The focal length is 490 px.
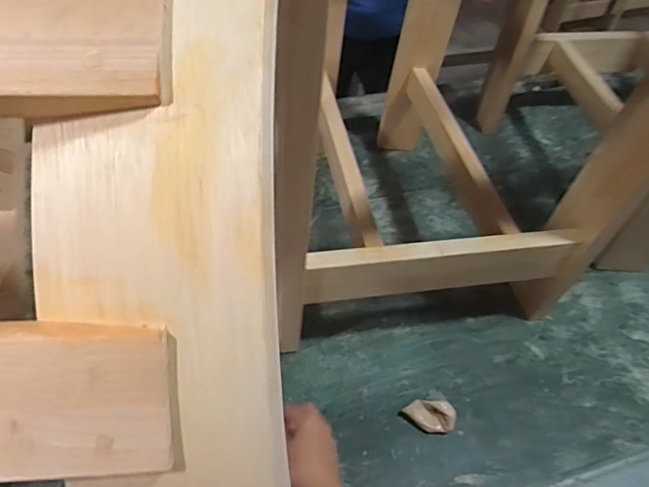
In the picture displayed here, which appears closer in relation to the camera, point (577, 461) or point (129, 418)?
point (129, 418)

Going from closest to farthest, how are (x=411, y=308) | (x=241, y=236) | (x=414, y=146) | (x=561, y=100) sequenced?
(x=241, y=236) < (x=411, y=308) < (x=414, y=146) < (x=561, y=100)

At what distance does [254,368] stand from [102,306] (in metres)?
0.092

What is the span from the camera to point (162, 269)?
0.264 m

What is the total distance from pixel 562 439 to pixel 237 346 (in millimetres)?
650

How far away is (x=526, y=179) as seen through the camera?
1.063 m

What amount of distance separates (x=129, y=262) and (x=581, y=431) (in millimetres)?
721

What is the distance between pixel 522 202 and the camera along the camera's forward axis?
1.025 metres

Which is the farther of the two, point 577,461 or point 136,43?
point 577,461

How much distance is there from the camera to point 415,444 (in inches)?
26.87

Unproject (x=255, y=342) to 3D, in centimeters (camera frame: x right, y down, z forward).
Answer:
(-3.6, 5.2, 25.8)

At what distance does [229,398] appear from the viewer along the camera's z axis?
264 millimetres

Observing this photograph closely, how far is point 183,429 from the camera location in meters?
0.276

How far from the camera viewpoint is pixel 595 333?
2.743 ft

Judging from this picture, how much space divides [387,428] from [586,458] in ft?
0.940

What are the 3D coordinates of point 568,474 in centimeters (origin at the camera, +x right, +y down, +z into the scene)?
(34.7, 32.8, 69.6)

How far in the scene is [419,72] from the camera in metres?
0.903

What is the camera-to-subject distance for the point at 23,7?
258 millimetres

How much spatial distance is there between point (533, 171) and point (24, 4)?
1021 mm

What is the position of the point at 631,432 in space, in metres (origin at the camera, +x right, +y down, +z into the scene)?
(0.453, 0.279, 0.724)

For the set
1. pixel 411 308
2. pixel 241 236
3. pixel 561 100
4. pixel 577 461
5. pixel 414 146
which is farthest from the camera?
pixel 561 100

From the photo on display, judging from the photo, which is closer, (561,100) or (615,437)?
(615,437)

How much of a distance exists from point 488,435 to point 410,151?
61.5cm
